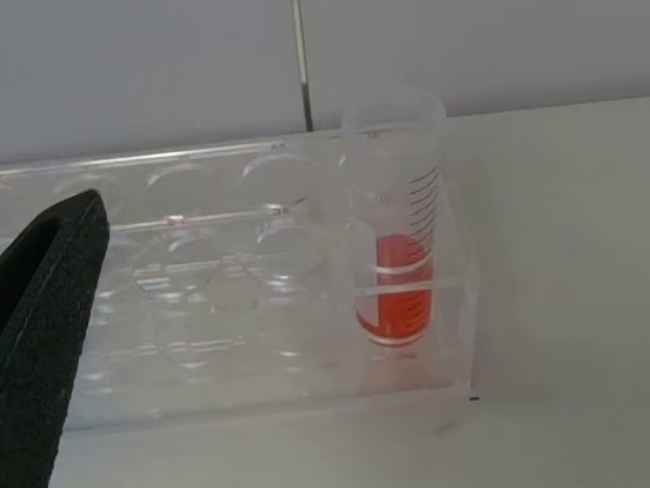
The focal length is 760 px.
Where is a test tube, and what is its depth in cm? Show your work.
Position in the image: (402, 185)
Opposite edges: (352, 217), (436, 217)
Apparent size = 436 − 352 = 84 px
Actual size ≈ 2.7 cm
Distance from the camera = focal length × actual size ÷ apparent size = 760 × 2.7 ÷ 84 = 24.4 cm
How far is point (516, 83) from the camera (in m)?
0.436
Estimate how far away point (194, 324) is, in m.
0.305
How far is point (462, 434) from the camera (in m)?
0.297
